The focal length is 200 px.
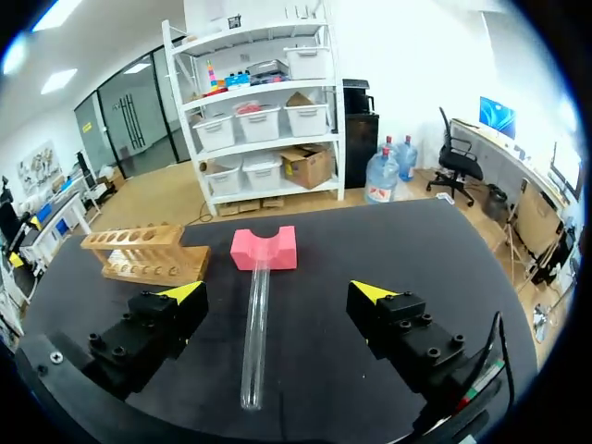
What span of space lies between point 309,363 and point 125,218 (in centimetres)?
271.0

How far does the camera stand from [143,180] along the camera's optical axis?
9.243 feet

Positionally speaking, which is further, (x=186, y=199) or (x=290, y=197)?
(x=186, y=199)

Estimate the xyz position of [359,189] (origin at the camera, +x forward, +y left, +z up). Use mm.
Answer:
(1753, -724, 248)

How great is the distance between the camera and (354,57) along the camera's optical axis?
1287 mm

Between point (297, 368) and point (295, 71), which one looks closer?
point (297, 368)

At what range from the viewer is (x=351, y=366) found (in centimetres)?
13.8

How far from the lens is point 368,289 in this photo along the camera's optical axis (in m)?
0.089

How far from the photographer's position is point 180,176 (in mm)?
2609

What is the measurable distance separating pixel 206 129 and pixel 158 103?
245.2 centimetres

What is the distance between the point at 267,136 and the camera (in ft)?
4.285

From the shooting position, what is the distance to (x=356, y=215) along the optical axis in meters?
0.318

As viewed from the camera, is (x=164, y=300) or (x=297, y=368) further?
(x=297, y=368)

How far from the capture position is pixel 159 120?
8.790 feet

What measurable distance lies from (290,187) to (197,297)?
151.0 cm

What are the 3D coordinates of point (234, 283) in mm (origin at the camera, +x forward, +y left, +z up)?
(239, 63, -89)

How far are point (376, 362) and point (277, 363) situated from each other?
3.91 inches

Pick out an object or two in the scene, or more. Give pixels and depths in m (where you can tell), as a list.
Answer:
- clear glass test tube [254,326]
- rack [148,254]: 0.270 m
- pink block [265,249]: 0.251 m
